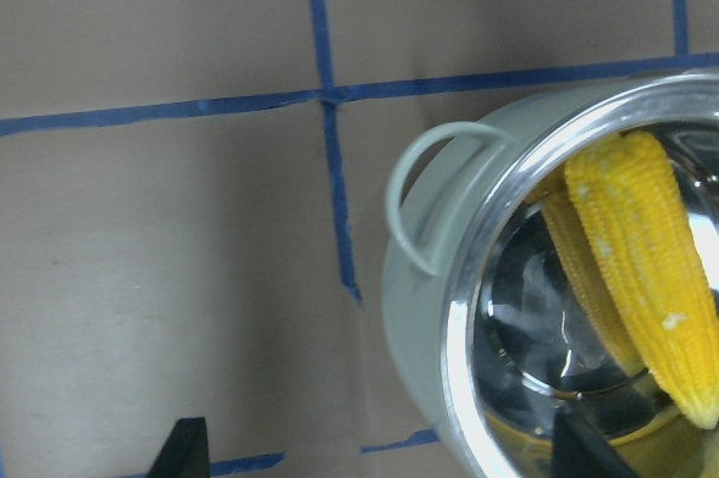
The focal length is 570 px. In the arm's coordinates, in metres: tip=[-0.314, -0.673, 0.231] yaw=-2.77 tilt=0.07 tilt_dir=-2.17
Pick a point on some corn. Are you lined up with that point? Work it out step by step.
Corn: pixel (623, 188)
Where the gripper would land: (332, 284)
Error right in the picture ≈ 0.157 m
Error up in the picture ≈ 0.064 m
Picture right, in the arm's axes = (cos(yaw), sin(yaw)) = (cos(-2.77), sin(-2.77)) = (-0.932, -0.363)
Picture up, in the arm's axes = (-sin(yaw), cos(yaw)) = (0.363, -0.932)
Move = error right × picture right + error up × picture up = 0.157 × (-0.932, -0.363) + 0.064 × (0.363, -0.932) = (-0.123, -0.117) m
Target = tip + move = (-0.314, -0.673) + (-0.123, -0.117) = (-0.437, -0.790) m
Distance to move = √((-0.123)² + (-0.117)²) = 0.170 m
Lined up (within 0.02 m)? 0.170 ≥ 0.02, so no
